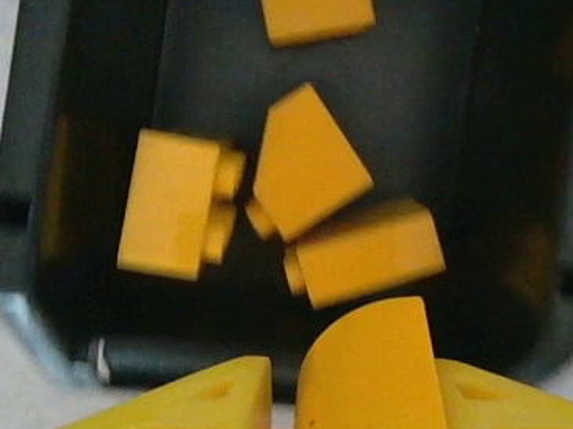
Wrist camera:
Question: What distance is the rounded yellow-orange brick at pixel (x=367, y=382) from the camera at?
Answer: 74 mm

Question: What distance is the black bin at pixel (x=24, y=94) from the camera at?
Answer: 118 mm

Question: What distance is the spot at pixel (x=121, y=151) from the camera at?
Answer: 165 mm

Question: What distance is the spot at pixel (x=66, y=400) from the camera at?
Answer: 210 mm

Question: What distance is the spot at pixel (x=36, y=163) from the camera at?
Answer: 120 mm

